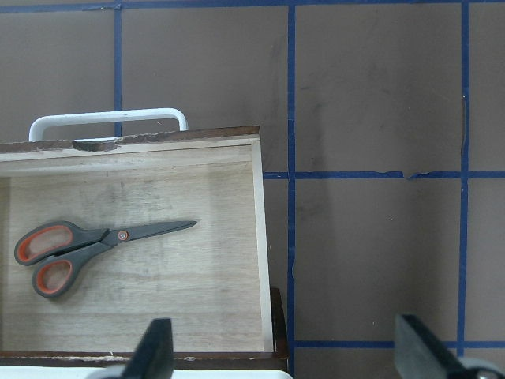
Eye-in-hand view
Determine the lateral and vertical displacement of the end effector required to align it with the white bar handle in the end effector's frame. Answer: 228 millimeters left / 106 millimeters up
From the camera, how far is the white bar handle? Answer: 381 millimeters
Estimate the distance from the camera to the scissors. Answer: 394 millimeters
Sideways adjustment for the scissors? Answer: 223 millimeters left
